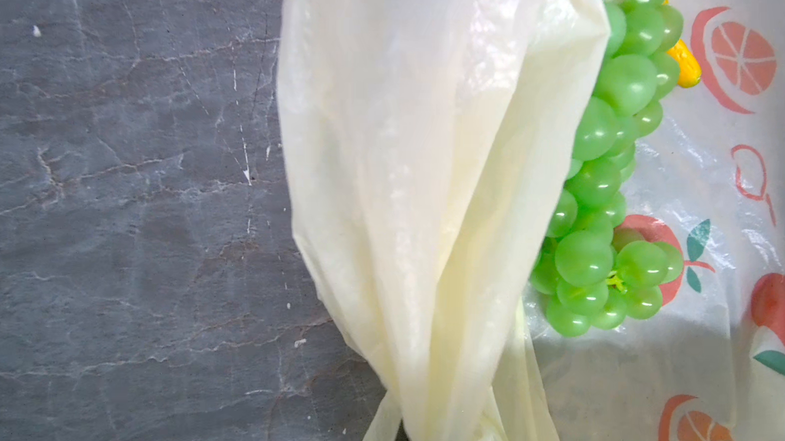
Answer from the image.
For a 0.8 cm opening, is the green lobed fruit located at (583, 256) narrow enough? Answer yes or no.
No
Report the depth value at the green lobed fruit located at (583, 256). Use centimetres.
11.7 cm
